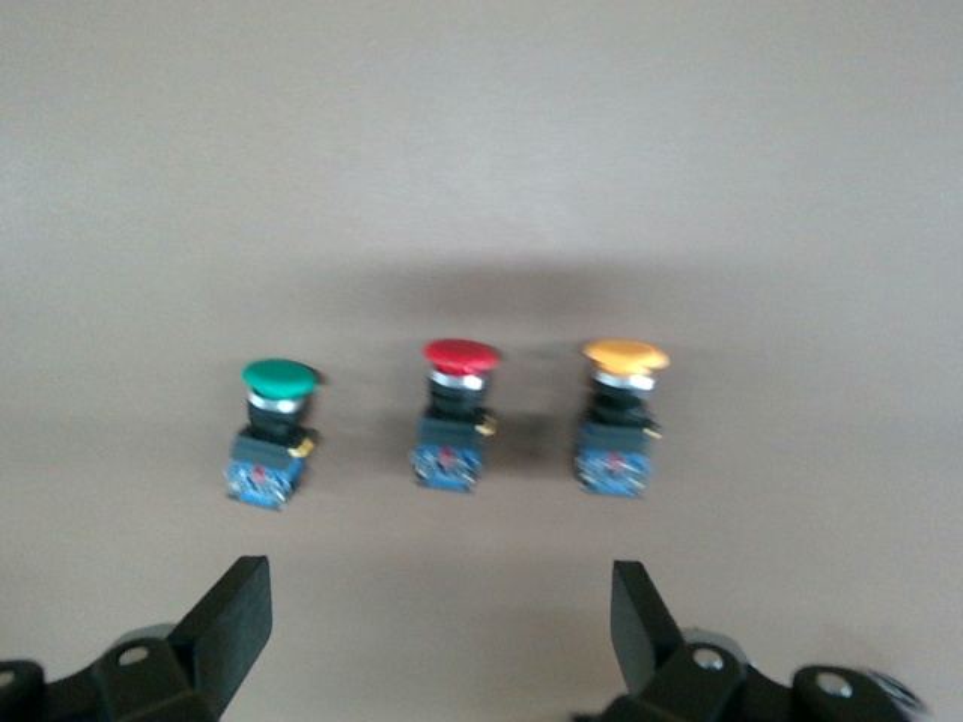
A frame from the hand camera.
Q: Sliding the green-capped button @ 279,379 straight sideways in the image until it meets the red-capped button @ 456,357, which direction would it travel: right or left?
A: right
Q: Which way would you flick the red-capped button @ 456,357, right or left from the camera's view, to widen its gap to the green-capped button @ 279,379?
A: right
